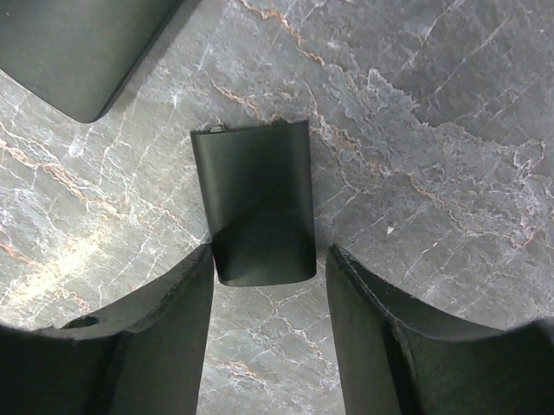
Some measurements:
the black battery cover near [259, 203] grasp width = 3.8 cm
